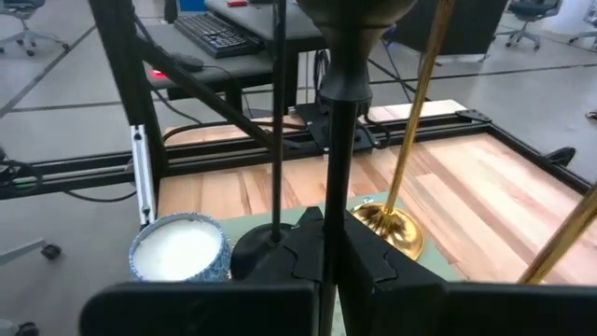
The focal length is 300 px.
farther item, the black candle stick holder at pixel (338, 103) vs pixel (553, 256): pixel (553, 256)
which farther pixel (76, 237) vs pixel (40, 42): pixel (40, 42)
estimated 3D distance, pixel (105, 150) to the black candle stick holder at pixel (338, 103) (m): 2.42
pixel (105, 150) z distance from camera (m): 2.08
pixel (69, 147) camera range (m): 2.10
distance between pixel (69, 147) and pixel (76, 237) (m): 0.98
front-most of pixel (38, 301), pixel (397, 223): pixel (397, 223)
